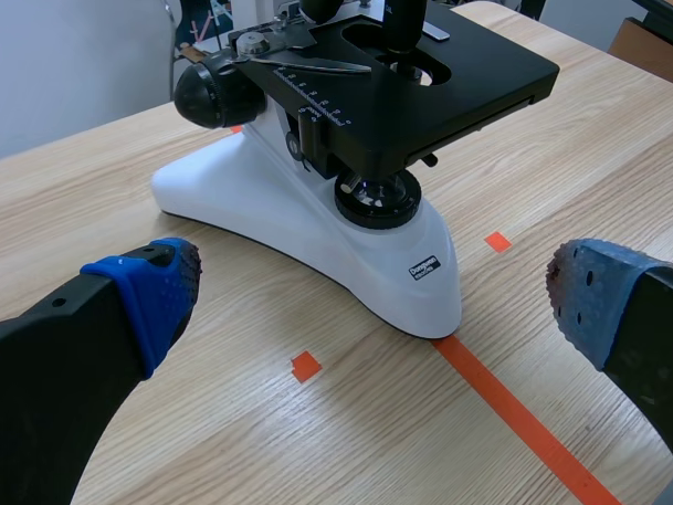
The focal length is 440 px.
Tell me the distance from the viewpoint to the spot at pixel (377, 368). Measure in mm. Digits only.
325
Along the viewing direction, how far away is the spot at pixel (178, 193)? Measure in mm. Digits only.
389
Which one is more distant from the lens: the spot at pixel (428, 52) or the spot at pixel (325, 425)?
spot at pixel (325, 425)
